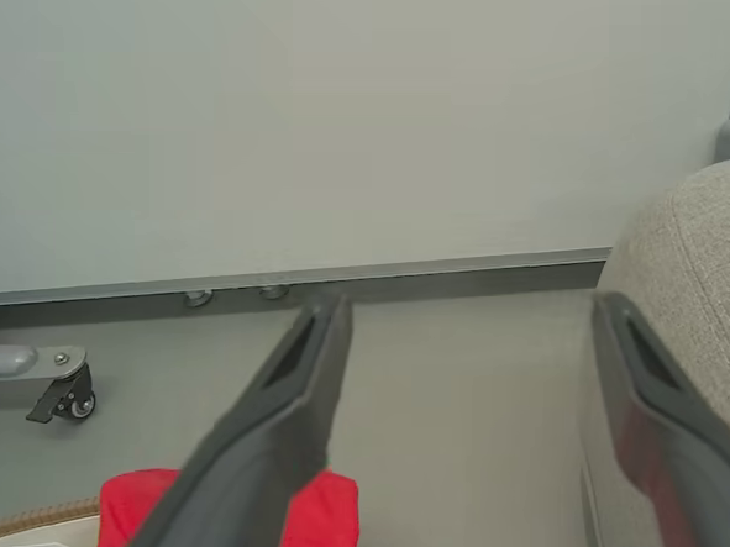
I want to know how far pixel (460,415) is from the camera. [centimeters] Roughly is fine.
64 centimeters

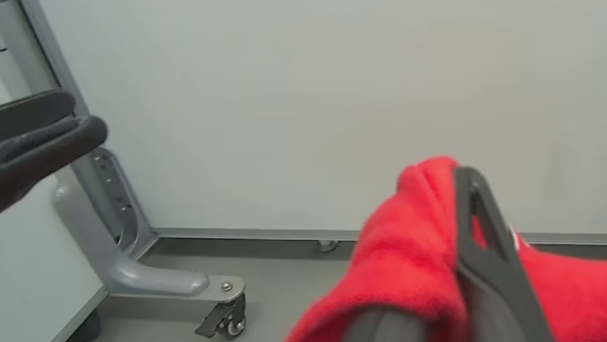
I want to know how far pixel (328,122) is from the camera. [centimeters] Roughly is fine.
72 centimeters

